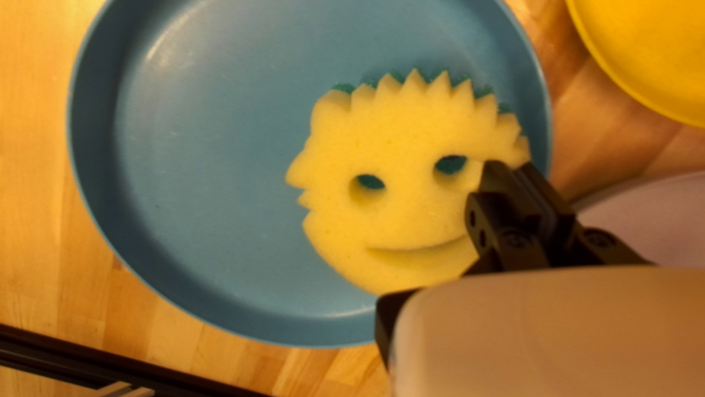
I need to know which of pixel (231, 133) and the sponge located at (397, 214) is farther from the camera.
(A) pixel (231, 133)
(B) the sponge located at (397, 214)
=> A
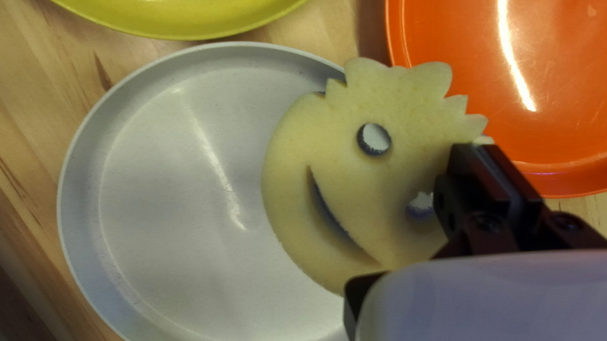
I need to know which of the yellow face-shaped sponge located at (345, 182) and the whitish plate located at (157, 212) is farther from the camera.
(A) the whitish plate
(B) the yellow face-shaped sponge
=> A
